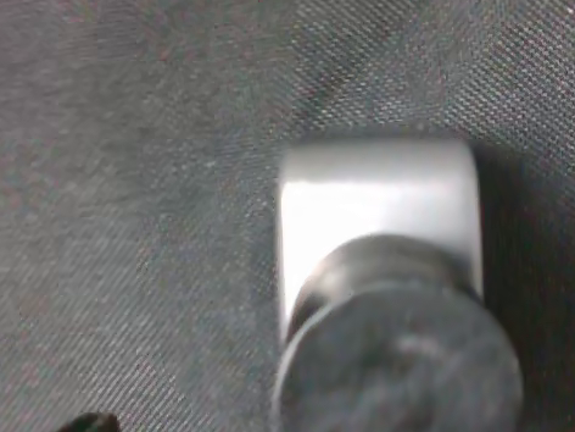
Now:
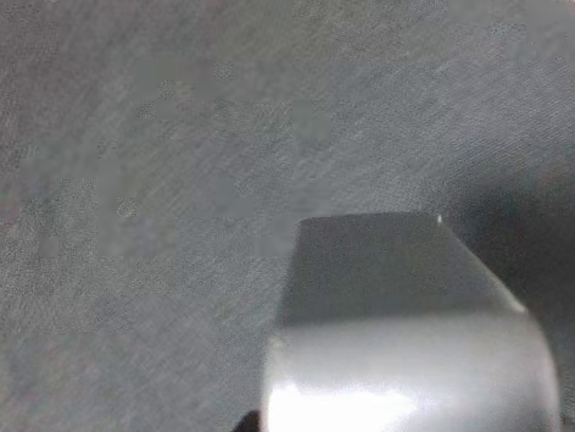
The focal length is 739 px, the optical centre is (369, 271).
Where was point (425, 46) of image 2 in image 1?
out of view
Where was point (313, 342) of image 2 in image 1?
moved
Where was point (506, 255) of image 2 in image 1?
out of view
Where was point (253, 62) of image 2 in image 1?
out of view
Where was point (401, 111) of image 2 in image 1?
out of view
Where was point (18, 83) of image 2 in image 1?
out of view
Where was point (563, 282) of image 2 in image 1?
out of view
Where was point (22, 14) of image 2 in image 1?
out of view
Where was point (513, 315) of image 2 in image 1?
moved
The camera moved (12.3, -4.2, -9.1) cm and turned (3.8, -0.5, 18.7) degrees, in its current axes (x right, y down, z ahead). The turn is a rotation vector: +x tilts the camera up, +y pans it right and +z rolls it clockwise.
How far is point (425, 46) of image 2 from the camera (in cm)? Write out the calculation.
Same point in image 1: out of view, so can't triangulate
Depth: about 30.8 cm
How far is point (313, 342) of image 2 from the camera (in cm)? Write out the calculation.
Same point in image 1: it moved, so can't triangulate
Depth: about 9.2 cm
